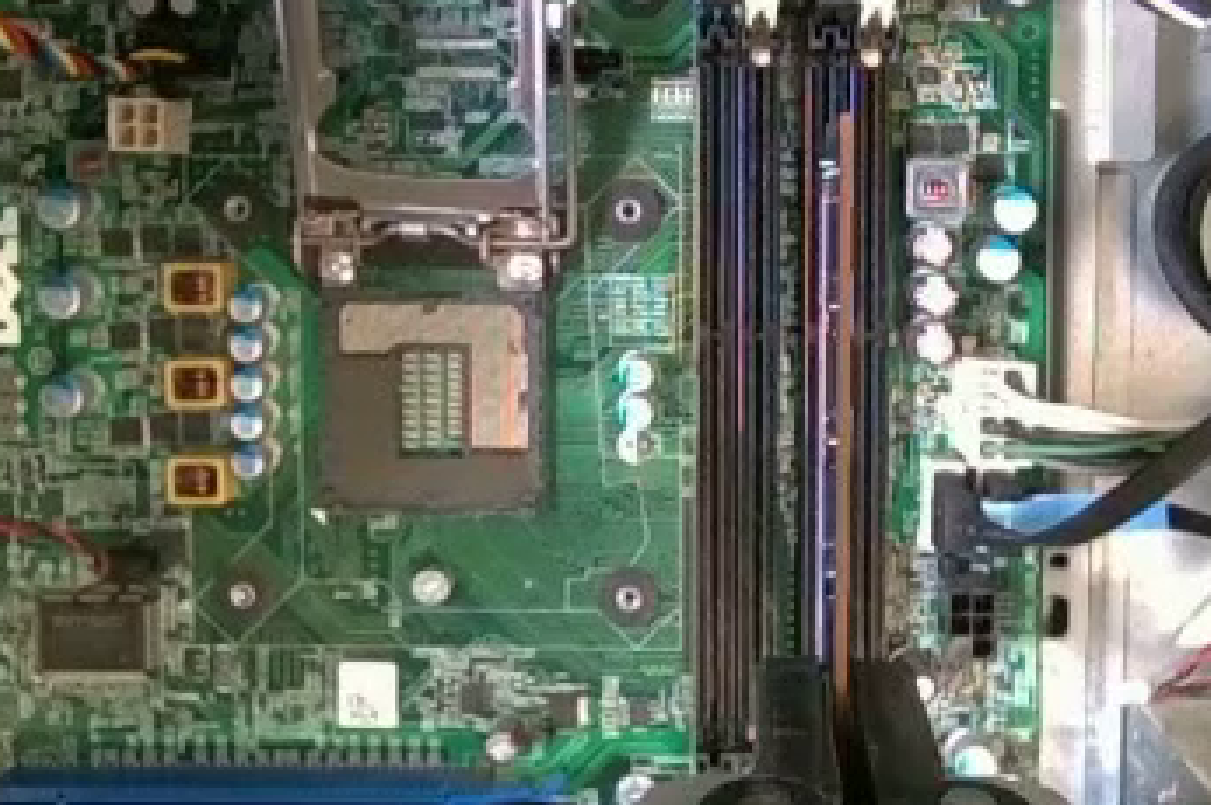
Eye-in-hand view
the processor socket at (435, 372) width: 4.0 centimetres
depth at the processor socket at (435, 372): 26.5 centimetres
